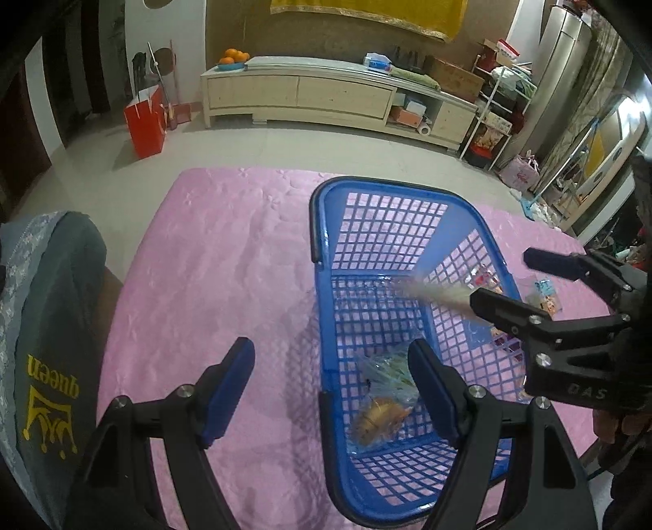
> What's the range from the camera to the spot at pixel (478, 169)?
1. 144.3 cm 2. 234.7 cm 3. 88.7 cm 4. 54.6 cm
1
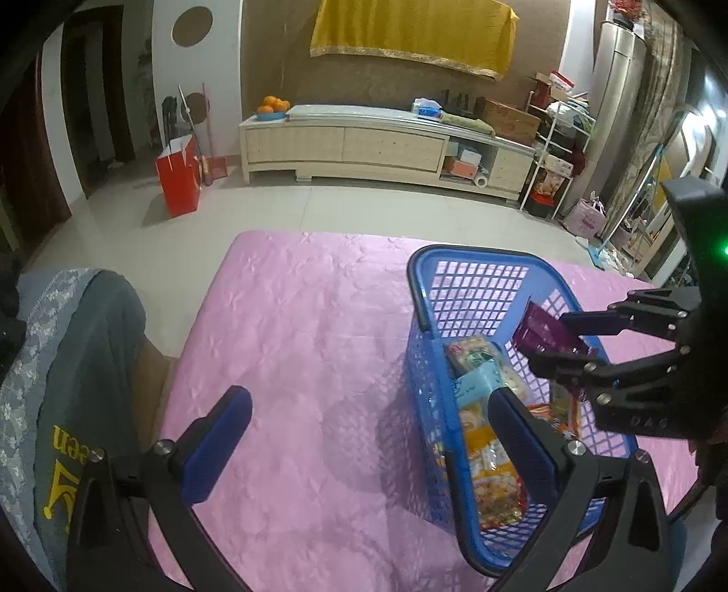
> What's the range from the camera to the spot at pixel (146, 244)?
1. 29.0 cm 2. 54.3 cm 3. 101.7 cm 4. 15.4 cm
3
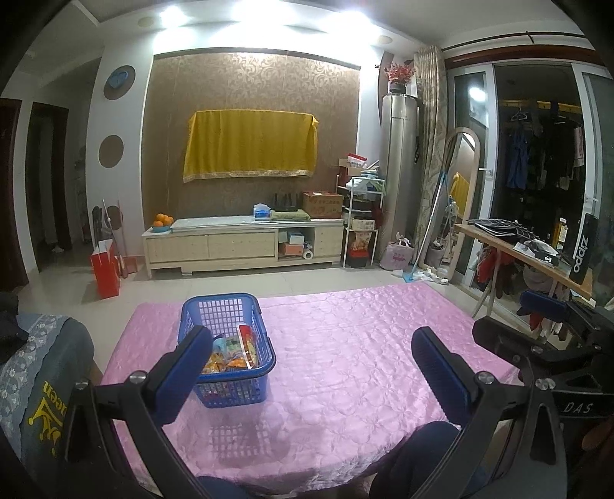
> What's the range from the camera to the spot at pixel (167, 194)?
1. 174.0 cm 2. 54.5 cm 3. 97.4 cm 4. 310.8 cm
1
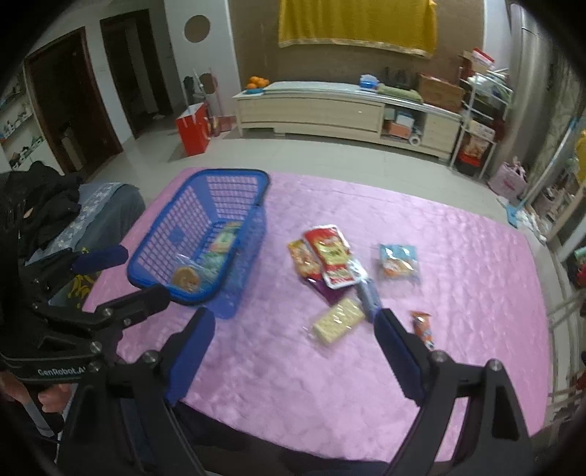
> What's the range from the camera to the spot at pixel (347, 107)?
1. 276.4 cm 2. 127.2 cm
2
